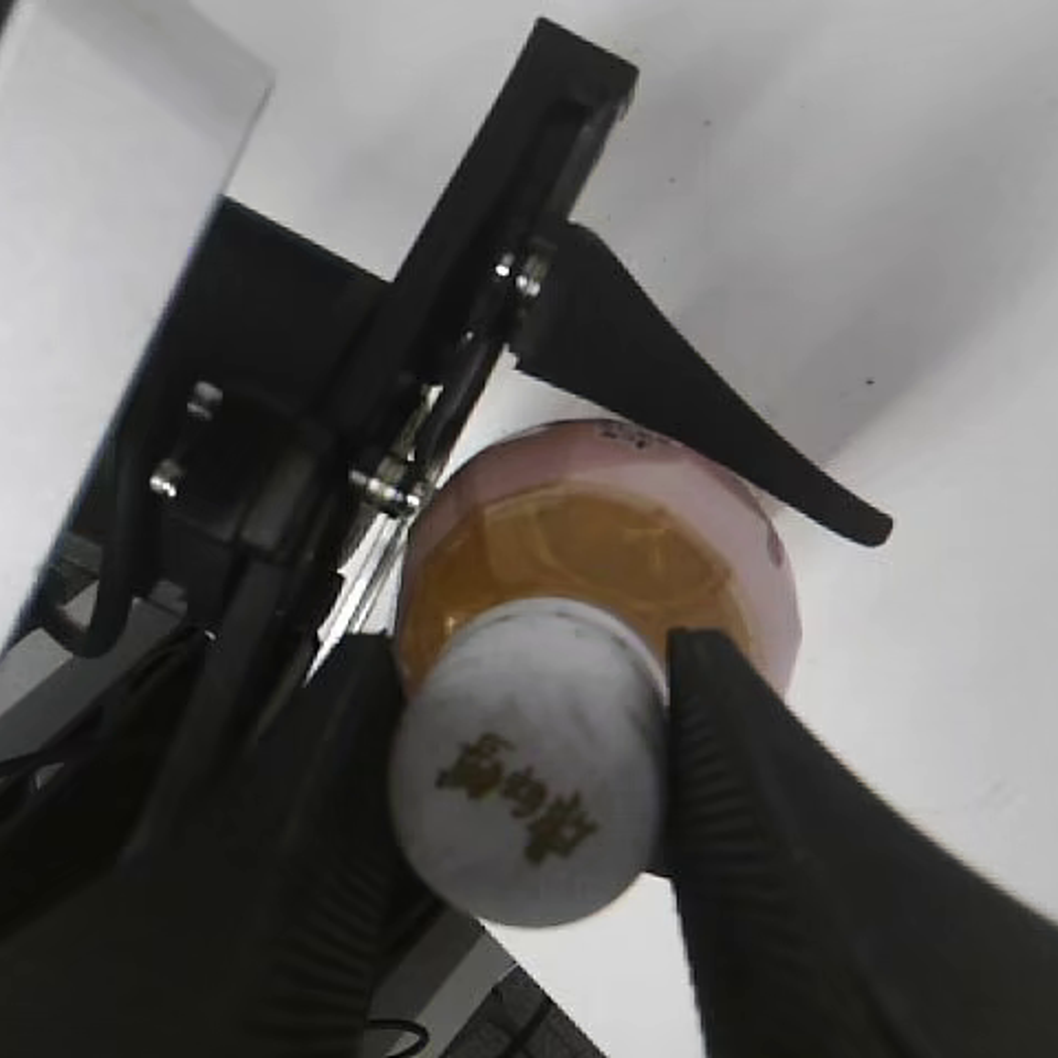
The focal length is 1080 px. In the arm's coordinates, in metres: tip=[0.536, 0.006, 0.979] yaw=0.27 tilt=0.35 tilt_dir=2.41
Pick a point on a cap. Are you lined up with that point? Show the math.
Cap: at (523, 768)
Going straight down, the gripper lands at: (535, 715)
Error right in the image: about 0.000 m
Error up in the image: about -0.002 m
Image right, in the arm's axes = (cos(yaw), sin(yaw)) = (cos(0.27), sin(0.27)) = (0.964, 0.267)
Image up, in the arm's axes = (-sin(yaw), cos(yaw)) = (-0.267, 0.964)
Move = error right * image right + error up * image up = 0.000 * (0.964, 0.267) + (-0.002) * (-0.267, 0.964) = (0.001, -0.002) m
Goal = tip + move = (0.536, 0.006) + (0.001, -0.002) = (0.537, 0.004) m
Length of the move = sqrt(0.001^2 + (-0.002)^2) = 0.002 m
Lined up (within 0.02 m)? 0.002 < 0.02, so yes
